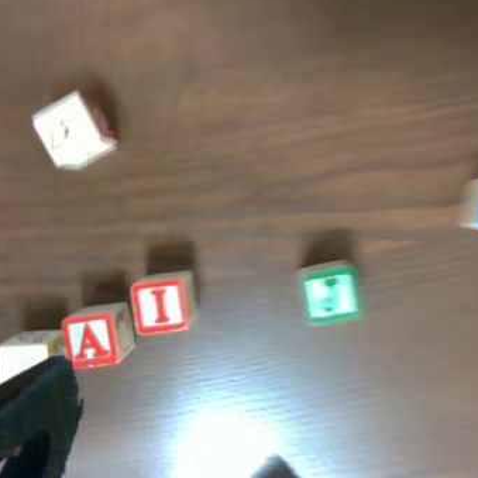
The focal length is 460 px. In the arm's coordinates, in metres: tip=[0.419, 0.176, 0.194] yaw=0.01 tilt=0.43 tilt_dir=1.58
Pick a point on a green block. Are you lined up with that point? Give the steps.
Green block: pixel (329, 282)
Going straight down, the gripper lands at: (288, 278)
Offset right in the image ≈ 0.024 m
Offset up in the image ≈ 0.001 m
Image right, in the arm's axes = (cos(yaw), sin(yaw)) = (cos(0.01), sin(0.01)) = (1.000, 0.010)
Image up, in the arm's axes = (-sin(yaw), cos(yaw)) = (-0.010, 1.000)
Move = offset right × image right + offset up × image up = 0.024 × (1.000, 0.010) + 0.001 × (-0.010, 1.000) = (0.024, 0.001) m
Target = tip + move = (0.419, 0.176) + (0.024, 0.001) = (0.443, 0.177) m
Length of the move = √(0.024² + 0.001²) = 0.024 m
Lined up (within 0.02 m)? 0.024 ≥ 0.02, so no
